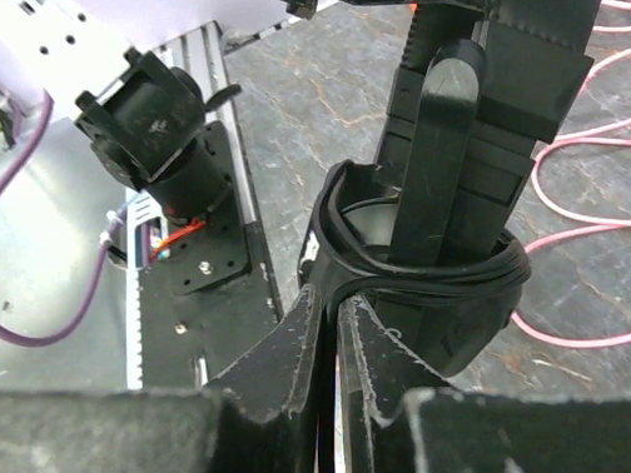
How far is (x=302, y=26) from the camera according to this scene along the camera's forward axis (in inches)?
24.70

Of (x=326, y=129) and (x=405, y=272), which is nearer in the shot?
(x=405, y=272)

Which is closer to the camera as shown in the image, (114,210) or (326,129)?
(326,129)

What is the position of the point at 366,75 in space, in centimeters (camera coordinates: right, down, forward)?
(5.1, -16.1, 53.7)

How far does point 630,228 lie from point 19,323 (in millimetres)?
513

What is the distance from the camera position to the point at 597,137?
40.0 centimetres

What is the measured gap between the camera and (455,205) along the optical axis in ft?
0.47

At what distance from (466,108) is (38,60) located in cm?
33.4

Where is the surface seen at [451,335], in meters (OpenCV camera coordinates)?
(0.043, 0.031, 0.168)

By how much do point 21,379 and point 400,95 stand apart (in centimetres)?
40.0

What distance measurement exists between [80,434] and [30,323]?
531 millimetres

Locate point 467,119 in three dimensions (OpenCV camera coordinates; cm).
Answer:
(3.7, -2.8, 12.9)

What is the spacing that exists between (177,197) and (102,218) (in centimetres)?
13.5

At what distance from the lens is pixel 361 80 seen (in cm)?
53.5

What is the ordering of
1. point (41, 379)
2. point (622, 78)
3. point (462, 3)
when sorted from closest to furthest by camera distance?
point (462, 3)
point (622, 78)
point (41, 379)

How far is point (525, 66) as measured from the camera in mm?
132

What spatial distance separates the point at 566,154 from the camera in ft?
1.32

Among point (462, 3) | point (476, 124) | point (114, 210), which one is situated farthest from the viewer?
point (114, 210)

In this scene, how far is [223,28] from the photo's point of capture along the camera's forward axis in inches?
28.17

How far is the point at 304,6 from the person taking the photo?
0.20 meters

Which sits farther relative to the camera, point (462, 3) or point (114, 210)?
point (114, 210)

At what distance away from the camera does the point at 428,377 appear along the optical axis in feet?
0.28

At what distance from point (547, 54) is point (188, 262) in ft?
1.24
